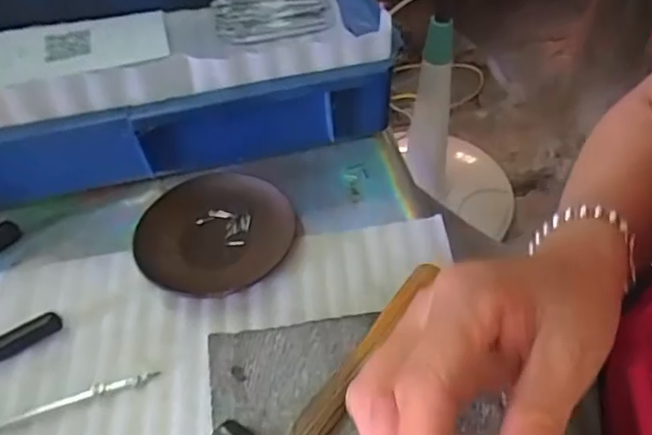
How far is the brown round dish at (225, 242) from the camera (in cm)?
42.3
